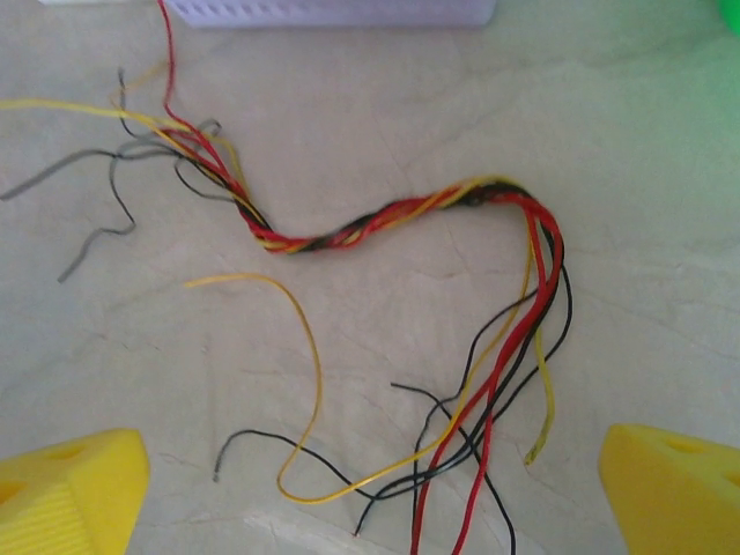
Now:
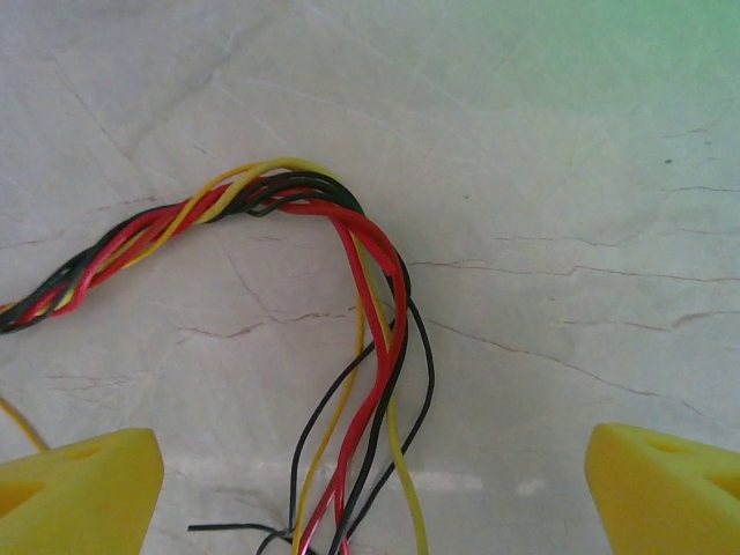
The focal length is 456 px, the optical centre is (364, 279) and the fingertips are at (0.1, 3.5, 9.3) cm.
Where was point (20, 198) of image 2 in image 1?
[335, 186]
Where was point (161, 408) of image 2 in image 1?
[385, 316]
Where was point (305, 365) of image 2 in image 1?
[483, 302]
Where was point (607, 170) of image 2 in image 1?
[707, 208]
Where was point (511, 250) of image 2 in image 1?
[634, 248]
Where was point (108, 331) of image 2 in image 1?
[365, 264]
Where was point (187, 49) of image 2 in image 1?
[450, 121]
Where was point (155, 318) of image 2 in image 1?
[395, 260]
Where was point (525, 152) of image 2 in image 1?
[650, 191]
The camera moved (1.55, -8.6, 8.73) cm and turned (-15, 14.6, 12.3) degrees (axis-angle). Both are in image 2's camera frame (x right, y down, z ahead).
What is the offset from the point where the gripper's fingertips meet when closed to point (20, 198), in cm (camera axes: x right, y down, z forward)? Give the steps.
Match in image 1: (335, 186)
Lens distortion: small
Without the rotation = (335, 186) rotated by (15, -14.6, -12.3) degrees = (168, 65)
Parallax in x = 168 − 20 = 148 px
Pixels from centre = 168 − 364 = -196 px
Depth = (focal length × move right − pixels from centre × move ahead) ÷ parallax = (456 × 1.55 − (-196) × 8.73) ÷ 148 = (706.8 − (-1711.08)) ÷ 148 = 2417.88 ÷ 148 = 16.3 cm
Right of the camera ≈ -12.5 cm
Down from the camera ≈ -2.9 cm
Offset = (right, down, depth) − fingertips = (-12.5, -2.9, 16.3) − (0.1, 3.5, 9.3) = (-12.6, -6.4, 7.0) cm
Is that point where the fingertips would close? no
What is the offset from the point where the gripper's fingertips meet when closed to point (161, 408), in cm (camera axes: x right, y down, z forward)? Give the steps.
Match in image 1: (385, 316)
Lens distortion: small
Without the rotation = (385, 316) rotated by (15, -14.6, -12.3) degrees = (262, 203)
Parallax in y = 203 − 408 = -205 px
Pixels from centre = 203 − 279 = -76 px
Depth = (focal length × move down − pixels from centre × move ahead) ÷ parallax = (456 × (-8.6) − (-76) × 8.73) ÷ (-205) = (-3921.6 − (-663.48)) ÷ (-205) = -3258.12 ÷ (-205) = 15.9 cm
Right of the camera ≈ -7.2 cm
Down from the camera ≈ 4.6 cm
Offset = (right, down, depth) − fingertips = (-7.2, 4.6, 15.9) − (0.1, 3.5, 9.3) = (-7.3, 1.1, 6.6) cm
Is that point where the fingertips would close? no
